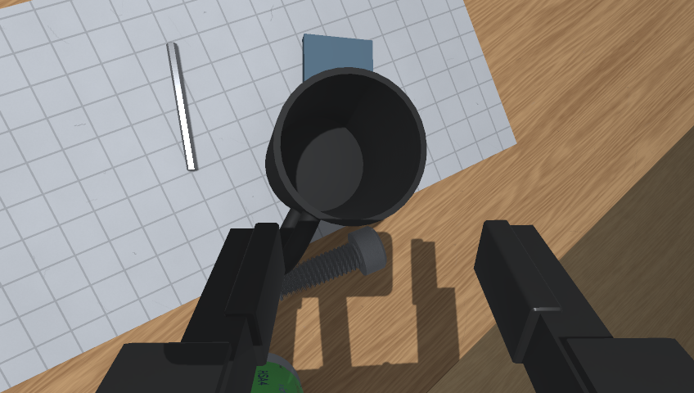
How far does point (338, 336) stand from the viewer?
26.8cm

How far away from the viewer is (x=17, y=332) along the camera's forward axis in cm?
21.7

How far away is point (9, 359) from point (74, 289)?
51 mm

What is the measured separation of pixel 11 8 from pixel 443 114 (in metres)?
0.283

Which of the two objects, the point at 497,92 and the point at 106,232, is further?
the point at 497,92

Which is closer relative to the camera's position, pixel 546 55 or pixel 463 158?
pixel 463 158

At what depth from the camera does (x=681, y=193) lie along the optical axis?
5.287ft

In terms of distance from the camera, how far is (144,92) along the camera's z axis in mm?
234

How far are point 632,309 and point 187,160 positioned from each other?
6.230 feet

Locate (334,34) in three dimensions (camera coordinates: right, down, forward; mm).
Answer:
(-9, -115, 265)

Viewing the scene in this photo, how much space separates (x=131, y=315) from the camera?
23.2cm

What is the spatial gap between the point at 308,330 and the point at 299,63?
0.187 meters

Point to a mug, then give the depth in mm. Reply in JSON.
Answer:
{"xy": [343, 154], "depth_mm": 262}

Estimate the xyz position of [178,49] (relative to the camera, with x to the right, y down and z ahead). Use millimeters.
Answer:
(-108, -95, 239)

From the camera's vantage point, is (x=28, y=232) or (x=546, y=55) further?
(x=546, y=55)

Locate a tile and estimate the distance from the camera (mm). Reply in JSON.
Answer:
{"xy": [335, 53], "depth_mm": 255}

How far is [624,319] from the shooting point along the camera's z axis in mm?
1533

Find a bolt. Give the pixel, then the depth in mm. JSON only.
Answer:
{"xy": [339, 261], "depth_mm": 246}

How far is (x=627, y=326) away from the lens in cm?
153.7

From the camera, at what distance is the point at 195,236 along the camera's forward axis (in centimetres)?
24.2
